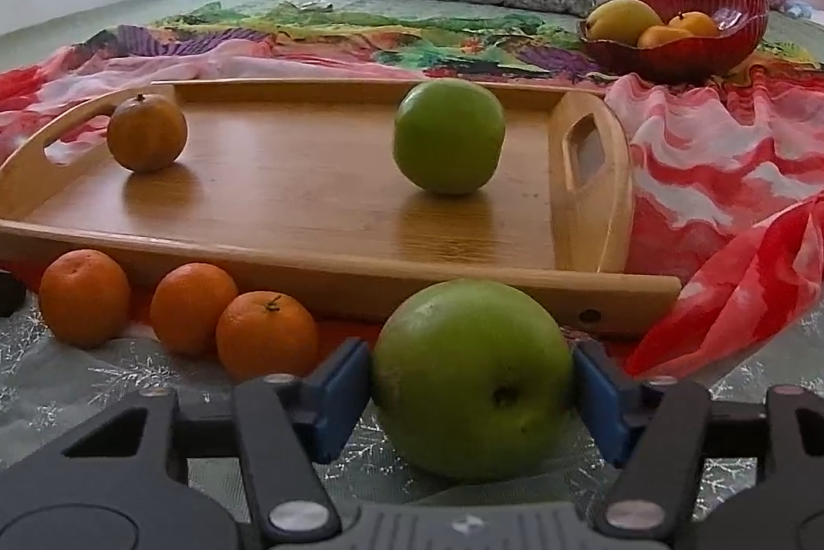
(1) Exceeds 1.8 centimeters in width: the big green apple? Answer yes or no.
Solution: Yes
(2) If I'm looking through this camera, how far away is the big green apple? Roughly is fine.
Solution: About 12 centimeters from the camera.
